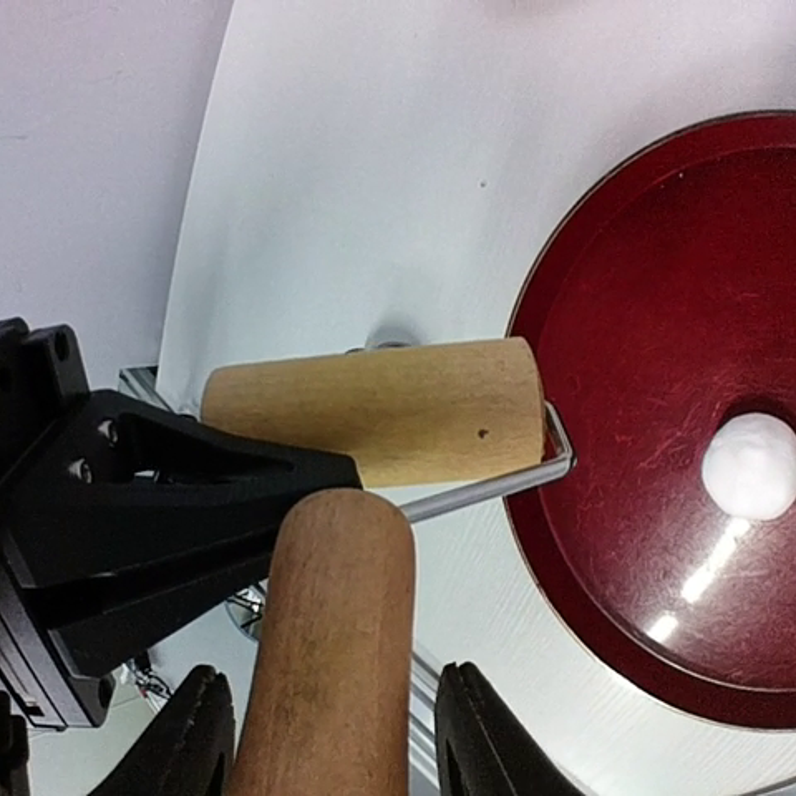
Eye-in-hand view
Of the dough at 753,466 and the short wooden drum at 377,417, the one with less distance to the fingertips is the short wooden drum.
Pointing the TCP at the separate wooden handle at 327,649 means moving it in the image up.
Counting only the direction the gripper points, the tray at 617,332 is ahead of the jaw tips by 19.9 cm.
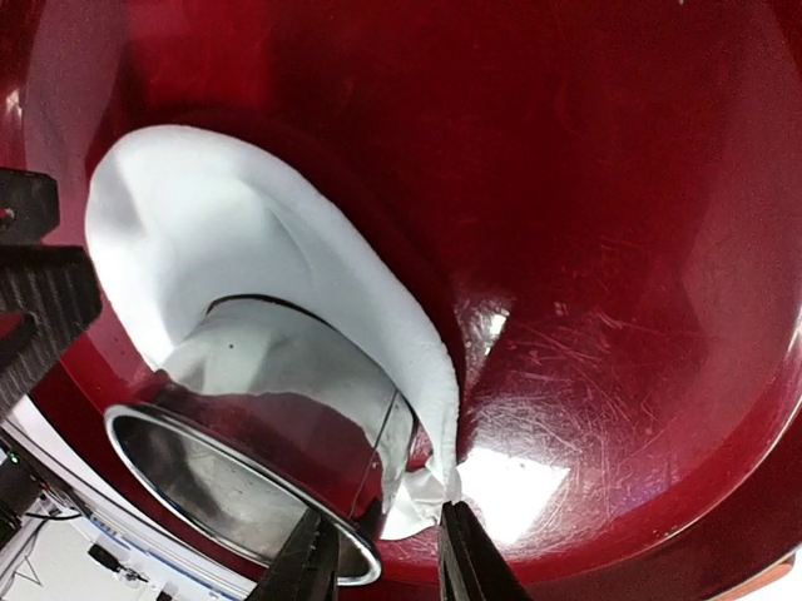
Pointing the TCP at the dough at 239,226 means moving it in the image up.
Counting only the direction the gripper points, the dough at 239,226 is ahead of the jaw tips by 1.8 cm.
